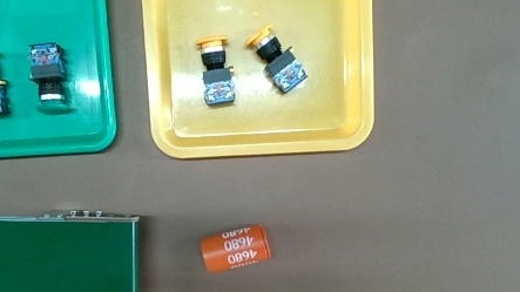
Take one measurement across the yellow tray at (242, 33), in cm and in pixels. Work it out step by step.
Physical span: about 26.9 cm
Edge pixels: (144, 35), (373, 31)
Span in the image = sqrt((373 - 144)^2 + (35 - 31)^2) = 229 px
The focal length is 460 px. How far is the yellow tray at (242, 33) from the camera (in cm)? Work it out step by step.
Distance from the camera = focal length * physical span / span in the image = 460 * 26.9 / 229 = 54.0 cm
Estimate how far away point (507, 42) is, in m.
0.55
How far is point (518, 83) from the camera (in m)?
0.55
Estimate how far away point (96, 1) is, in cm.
53.6
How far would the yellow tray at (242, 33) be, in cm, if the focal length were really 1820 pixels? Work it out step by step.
Distance from the camera = focal length * physical span / span in the image = 1820 * 26.9 / 229 = 213.8 cm
